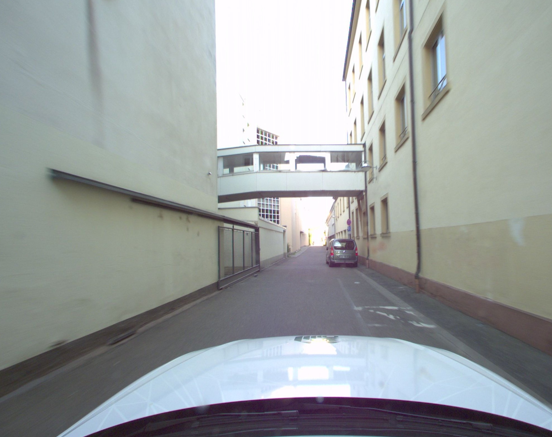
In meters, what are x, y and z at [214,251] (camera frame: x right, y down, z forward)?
(-1.82, 1.00, 8.57)

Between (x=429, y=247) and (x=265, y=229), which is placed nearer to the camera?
(x=429, y=247)

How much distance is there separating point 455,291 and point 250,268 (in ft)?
29.4

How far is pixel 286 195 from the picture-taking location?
16973mm

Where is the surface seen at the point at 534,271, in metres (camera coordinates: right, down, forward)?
(3.45, 0.70, 3.13)

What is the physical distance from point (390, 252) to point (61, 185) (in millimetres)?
9980

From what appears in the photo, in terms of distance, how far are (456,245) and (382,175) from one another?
22.0 feet

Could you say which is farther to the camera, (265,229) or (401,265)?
(265,229)

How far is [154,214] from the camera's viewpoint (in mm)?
5610

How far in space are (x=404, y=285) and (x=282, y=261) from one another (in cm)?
1433

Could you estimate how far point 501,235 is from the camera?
12.3ft

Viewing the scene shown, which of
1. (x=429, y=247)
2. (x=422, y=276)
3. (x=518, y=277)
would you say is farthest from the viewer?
(x=422, y=276)

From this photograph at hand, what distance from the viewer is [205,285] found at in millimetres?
7673

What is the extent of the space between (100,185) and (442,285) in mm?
6795

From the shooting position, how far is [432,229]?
628 centimetres

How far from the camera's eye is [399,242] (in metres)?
9.07

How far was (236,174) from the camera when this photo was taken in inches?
642

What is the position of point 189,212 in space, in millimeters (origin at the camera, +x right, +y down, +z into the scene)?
(-2076, -133, 7013)

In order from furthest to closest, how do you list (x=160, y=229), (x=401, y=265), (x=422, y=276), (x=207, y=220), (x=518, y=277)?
1. (x=401, y=265)
2. (x=207, y=220)
3. (x=422, y=276)
4. (x=160, y=229)
5. (x=518, y=277)

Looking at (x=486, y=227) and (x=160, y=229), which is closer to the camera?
(x=486, y=227)

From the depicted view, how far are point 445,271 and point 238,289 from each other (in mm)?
6333

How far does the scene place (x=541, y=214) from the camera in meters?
3.04

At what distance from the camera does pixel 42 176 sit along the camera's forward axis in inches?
139
